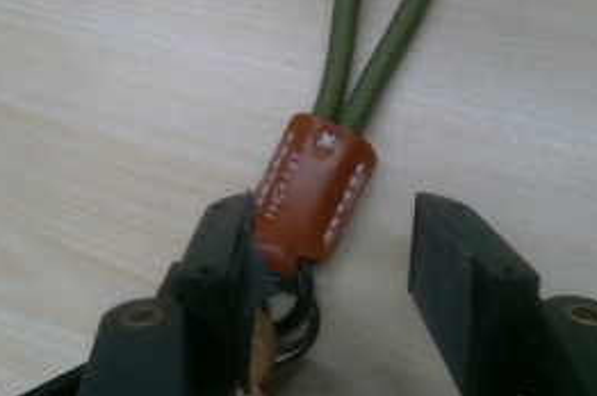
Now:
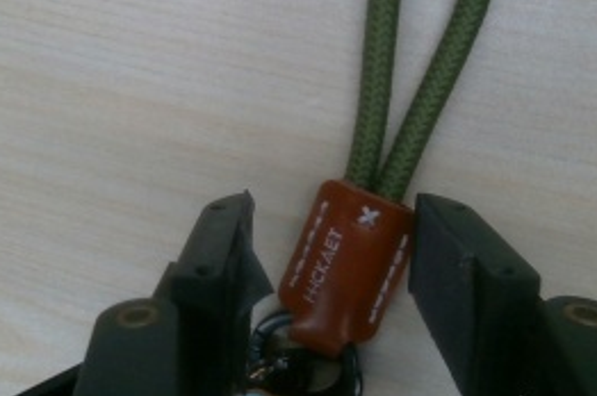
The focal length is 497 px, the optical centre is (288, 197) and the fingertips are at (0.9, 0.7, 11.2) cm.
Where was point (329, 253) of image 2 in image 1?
[290, 172]
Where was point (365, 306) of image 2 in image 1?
[321, 225]
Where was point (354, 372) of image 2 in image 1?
[308, 299]
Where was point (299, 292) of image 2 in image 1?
[262, 212]
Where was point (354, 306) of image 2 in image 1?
[311, 224]
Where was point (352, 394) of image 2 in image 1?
[308, 328]
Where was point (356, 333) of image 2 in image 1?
[312, 250]
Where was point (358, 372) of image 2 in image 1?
[313, 298]
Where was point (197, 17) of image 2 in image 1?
out of view
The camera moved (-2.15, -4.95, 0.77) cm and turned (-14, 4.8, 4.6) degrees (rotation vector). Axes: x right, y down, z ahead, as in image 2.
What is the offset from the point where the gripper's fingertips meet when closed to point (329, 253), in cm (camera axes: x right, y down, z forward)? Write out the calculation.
Same point in image 1: (290, 172)
Lens distortion: small
With the camera's turn undone = (290, 172) rotated by (14, -4.8, -4.6) degrees = (240, 48)
Shift in y = 48 - 253 = -205 px
Pixels from centre = 48 - 197 = -149 px
Depth = (focal length * move down - pixels from centre * move ahead) / shift = (497 * (-4.95) - (-149) * 0.77) / (-205) = (-2460.15 - (-114.73)) / (-205) = -2345.42 / (-205) = 11.4 cm
Right of the camera = (x - centre x) * depth / focal length = (329 - 288) * 11.4 / 497 = 0.9 cm
Down from the camera = (y - centre y) * depth / focal length = (253 - 197) * 11.4 / 497 = 1.3 cm
Offset = (right, down, depth) - fingertips = (0.9, 1.3, 11.4) - (0.9, 0.7, 11.2) = (0.0, 0.6, 0.2) cm
Between the fingers? yes
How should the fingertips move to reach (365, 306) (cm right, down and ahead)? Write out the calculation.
Same point in image 1: (321, 225)
Lens distortion: small
With the camera's turn undone = (321, 225) rotated by (14, -4.8, -4.6) degrees = (277, 101)
Shift in y = 101 - 306 = -205 px
Pixels from centre = 101 - 197 = -96 px
Depth = (focal length * move down - pixels from centre * move ahead) / shift = (497 * (-4.95) - (-96) * 0.77) / (-205) = (-2460.15 - (-73.92)) / (-205) = -2386.23 / (-205) = 11.6 cm
Right of the camera = (x - centre x) * depth / focal length = (365 - 288) * 11.6 / 497 = 1.8 cm
Down from the camera = (y - centre y) * depth / focal length = (306 - 197) * 11.6 / 497 = 2.5 cm
Offset = (right, down, depth) - fingertips = (1.8, 2.5, 11.6) - (0.9, 0.7, 11.2) = (0.9, 1.8, 0.4) cm
Between the fingers? no
